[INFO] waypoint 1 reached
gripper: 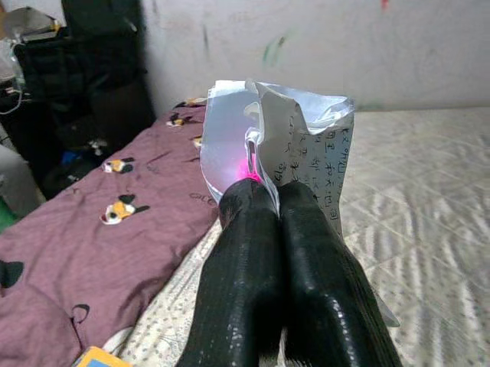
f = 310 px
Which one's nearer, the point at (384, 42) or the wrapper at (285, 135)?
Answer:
the wrapper at (285, 135)
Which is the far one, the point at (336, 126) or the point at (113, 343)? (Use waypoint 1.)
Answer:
the point at (113, 343)
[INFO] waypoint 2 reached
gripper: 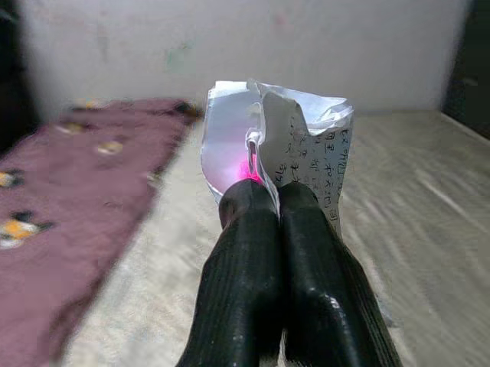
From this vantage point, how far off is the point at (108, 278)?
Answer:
60.1 cm
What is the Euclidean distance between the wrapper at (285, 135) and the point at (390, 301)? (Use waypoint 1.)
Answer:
48.9 cm
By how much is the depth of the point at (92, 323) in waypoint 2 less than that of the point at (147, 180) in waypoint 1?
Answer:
44.6 cm
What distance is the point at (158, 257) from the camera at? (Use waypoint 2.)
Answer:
64.8 cm
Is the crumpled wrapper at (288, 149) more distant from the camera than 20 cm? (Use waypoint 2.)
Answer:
no
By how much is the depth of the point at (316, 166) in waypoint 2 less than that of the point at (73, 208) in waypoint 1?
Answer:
76.8 cm
